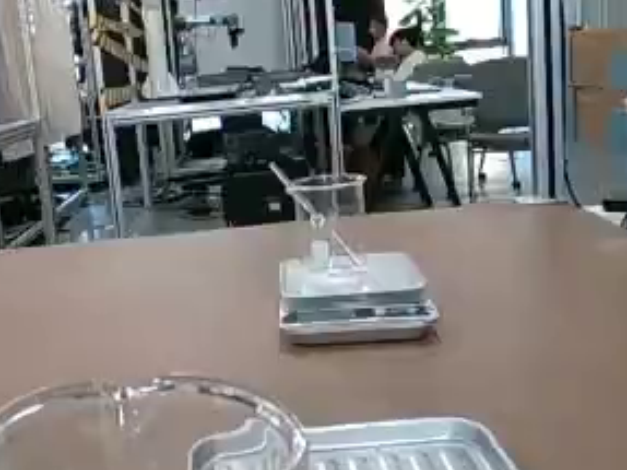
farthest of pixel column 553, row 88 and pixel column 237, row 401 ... pixel column 553, row 88
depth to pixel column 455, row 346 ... 770 millimeters
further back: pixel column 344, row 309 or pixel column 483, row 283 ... pixel column 483, row 283
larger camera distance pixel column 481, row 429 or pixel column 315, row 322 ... pixel column 315, row 322
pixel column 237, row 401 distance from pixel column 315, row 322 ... 631 millimeters
